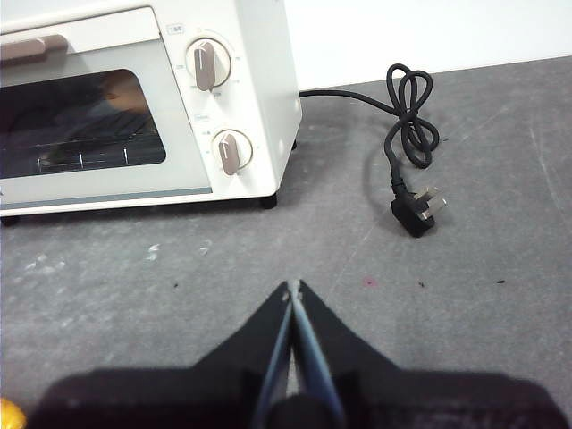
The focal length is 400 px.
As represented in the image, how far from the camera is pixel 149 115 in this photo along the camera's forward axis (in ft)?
1.172

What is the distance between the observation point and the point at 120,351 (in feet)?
0.940

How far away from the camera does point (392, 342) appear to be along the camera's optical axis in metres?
0.256

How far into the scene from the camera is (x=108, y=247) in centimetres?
40.5

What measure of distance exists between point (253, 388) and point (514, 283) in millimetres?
269

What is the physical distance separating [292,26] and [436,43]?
0.812ft

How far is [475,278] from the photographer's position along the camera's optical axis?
0.953 ft

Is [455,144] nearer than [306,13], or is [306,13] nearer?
[455,144]

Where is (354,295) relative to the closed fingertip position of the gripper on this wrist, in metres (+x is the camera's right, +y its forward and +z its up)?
(0.045, 0.162, -0.035)

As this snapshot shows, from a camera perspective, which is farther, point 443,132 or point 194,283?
point 443,132

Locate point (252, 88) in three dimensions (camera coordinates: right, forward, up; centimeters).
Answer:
(-3.3, 32.9, 10.1)

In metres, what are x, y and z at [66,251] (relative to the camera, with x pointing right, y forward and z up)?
(-0.230, 0.411, -0.039)

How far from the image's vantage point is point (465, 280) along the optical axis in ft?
0.953

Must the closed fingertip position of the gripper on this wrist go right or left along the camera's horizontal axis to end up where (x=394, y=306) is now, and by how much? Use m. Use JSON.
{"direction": "right", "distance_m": 0.071}

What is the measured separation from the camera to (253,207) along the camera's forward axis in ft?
1.394

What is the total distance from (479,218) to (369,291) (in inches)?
5.02

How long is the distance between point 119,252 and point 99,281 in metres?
0.041

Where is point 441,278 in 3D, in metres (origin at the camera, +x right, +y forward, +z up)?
(0.109, 0.296, -0.048)

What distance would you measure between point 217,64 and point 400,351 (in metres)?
0.248

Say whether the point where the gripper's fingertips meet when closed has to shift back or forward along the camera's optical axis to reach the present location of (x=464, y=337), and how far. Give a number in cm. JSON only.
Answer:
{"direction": "forward", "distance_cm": 11.8}

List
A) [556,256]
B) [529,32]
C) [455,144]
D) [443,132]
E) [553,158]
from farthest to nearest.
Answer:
[529,32] → [443,132] → [455,144] → [553,158] → [556,256]

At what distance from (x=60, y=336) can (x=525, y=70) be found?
716 millimetres

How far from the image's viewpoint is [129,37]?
1.041 ft

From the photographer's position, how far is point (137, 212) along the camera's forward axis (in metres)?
0.456

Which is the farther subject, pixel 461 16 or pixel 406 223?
pixel 461 16

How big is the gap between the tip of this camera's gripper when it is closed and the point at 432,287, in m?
0.187

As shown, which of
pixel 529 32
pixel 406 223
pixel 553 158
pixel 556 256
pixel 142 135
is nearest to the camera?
pixel 556 256
